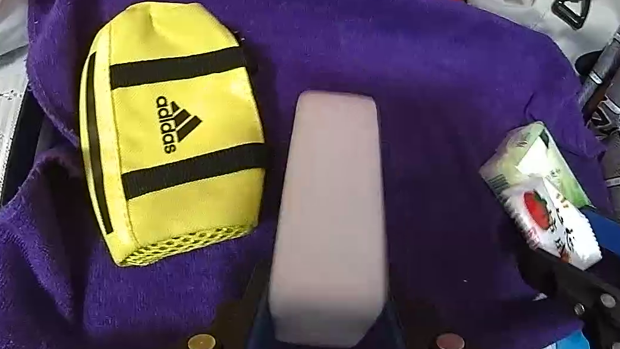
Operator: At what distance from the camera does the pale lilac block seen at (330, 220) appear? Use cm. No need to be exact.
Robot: 10
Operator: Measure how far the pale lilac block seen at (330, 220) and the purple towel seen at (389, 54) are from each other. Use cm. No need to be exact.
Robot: 14
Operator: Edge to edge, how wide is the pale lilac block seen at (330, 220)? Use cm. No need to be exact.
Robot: 3
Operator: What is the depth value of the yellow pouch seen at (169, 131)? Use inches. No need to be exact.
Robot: 5
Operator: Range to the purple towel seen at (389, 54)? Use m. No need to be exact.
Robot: 0.21
